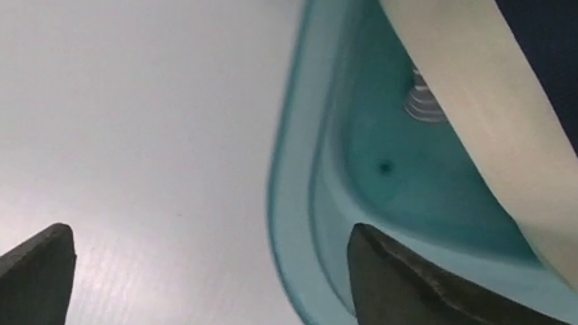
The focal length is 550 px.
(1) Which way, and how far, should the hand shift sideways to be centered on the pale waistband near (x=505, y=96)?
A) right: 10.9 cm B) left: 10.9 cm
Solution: A
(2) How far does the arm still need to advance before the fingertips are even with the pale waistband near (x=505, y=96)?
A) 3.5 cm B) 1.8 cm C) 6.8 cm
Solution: C
